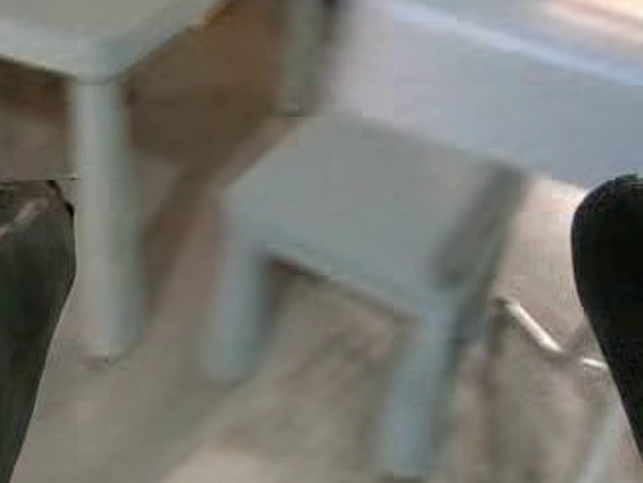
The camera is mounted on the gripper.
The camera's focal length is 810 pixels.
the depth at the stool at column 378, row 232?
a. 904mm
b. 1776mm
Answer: a
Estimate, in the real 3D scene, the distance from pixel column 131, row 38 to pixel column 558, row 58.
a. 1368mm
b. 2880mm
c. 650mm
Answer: c
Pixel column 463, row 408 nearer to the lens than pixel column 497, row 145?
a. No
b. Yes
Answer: a
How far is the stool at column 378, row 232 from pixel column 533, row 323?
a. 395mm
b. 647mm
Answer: a
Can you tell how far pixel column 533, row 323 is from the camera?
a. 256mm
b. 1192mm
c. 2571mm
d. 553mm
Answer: b
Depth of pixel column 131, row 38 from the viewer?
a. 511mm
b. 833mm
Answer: b
